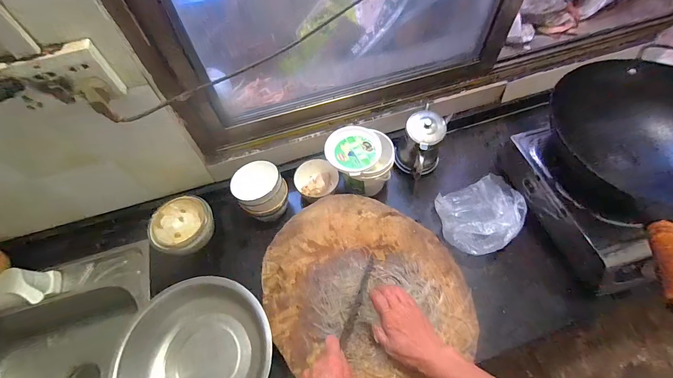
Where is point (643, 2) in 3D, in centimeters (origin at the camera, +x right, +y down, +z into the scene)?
(98.7, -60.2, 99.0)

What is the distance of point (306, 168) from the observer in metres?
0.812

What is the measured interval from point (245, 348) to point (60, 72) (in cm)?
56.0

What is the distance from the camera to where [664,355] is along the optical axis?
1.187m

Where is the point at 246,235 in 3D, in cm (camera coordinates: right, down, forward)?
(-22.3, 11.5, 76.4)

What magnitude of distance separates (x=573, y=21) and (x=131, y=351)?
141.2 centimetres

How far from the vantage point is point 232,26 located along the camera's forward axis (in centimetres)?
95.9

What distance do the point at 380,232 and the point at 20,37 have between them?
0.631 metres

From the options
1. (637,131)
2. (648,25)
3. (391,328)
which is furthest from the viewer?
(648,25)

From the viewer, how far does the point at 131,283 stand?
69.8 cm

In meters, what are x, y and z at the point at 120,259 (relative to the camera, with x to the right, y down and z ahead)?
(-0.509, 0.166, 0.727)

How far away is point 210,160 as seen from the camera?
2.342 feet

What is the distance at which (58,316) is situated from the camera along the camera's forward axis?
2.568 ft

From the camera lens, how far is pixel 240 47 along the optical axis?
94.0 cm

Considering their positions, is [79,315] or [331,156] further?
[79,315]

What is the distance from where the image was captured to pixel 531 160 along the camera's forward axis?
709mm

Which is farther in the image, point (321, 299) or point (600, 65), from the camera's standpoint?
point (600, 65)

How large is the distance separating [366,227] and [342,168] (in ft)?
0.455

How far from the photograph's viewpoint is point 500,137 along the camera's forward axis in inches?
32.85

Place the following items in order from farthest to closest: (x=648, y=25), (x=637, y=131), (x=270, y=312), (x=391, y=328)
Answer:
(x=648, y=25) > (x=637, y=131) > (x=270, y=312) > (x=391, y=328)

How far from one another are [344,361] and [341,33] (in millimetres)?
904

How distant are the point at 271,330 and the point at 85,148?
52.3 centimetres

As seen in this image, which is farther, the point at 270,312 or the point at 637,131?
the point at 637,131
